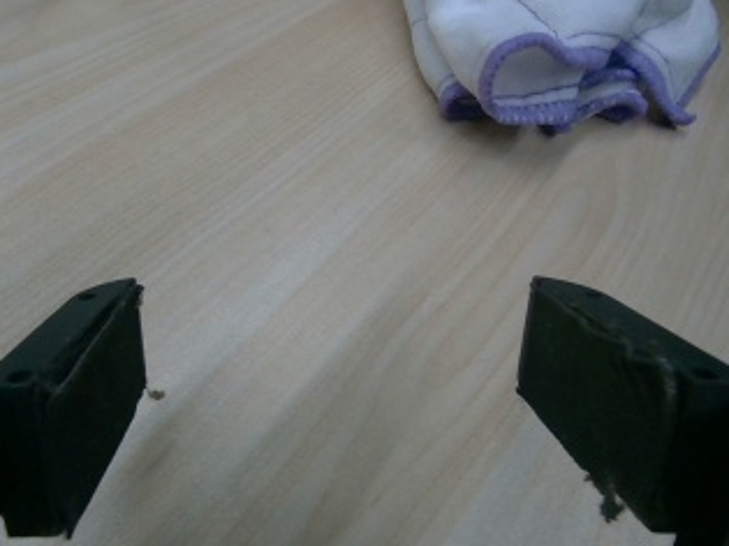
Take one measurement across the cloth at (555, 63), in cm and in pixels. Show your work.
Physical size ≈ 12.2 cm
Opposite edges: (417, 63), (711, 63)
Size in the image = 711 - 417 = 294 px
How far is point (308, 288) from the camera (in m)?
0.141
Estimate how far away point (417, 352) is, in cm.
13.5
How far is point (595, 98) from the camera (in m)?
0.186
